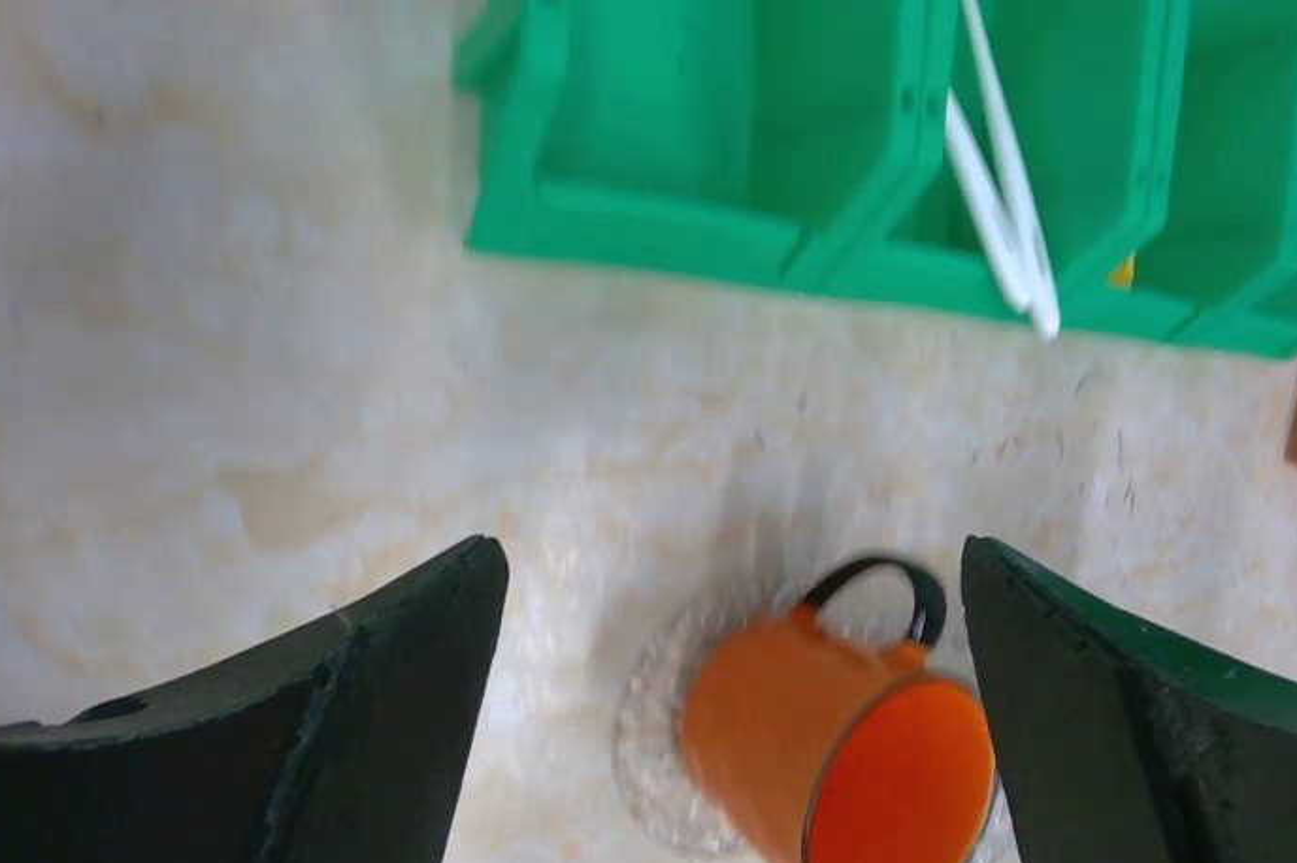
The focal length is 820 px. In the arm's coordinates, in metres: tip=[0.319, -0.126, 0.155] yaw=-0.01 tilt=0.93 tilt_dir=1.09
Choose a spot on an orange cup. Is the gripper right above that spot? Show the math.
Orange cup: at (836, 739)
Where the gripper would land: (507, 483)
Error right in the image ≈ 0.074 m
Error up in the image ≈ -0.074 m
Image right, in the arm's axes = (cos(yaw), sin(yaw)) = (cos(-0.01), sin(-0.01)) = (1.000, -0.010)
Image up, in the arm's axes = (-sin(yaw), cos(yaw)) = (0.010, 1.000)
Move = error right × image right + error up × image up = 0.074 × (1.000, -0.010) + (-0.074) × (0.010, 1.000) = (0.073, -0.075) m
New position = tip + move = (0.319, -0.126) + (0.073, -0.075) = (0.392, -0.201) m
Length of the move = √(0.073² + (-0.075)²) = 0.105 m
Lined up (within 0.02 m)? 0.105 ≥ 0.02, so no
